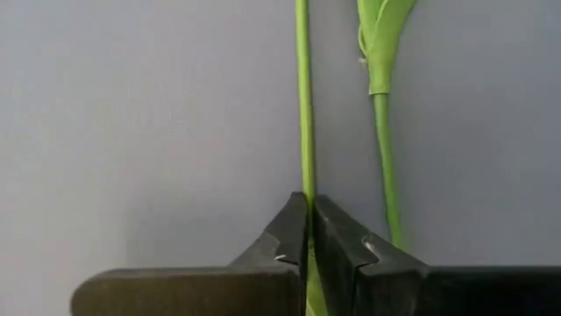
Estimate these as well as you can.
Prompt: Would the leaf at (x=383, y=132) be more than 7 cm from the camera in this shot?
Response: yes

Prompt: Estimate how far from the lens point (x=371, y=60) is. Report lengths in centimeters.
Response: 9.9 cm

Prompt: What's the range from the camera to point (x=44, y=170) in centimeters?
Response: 10.3 cm

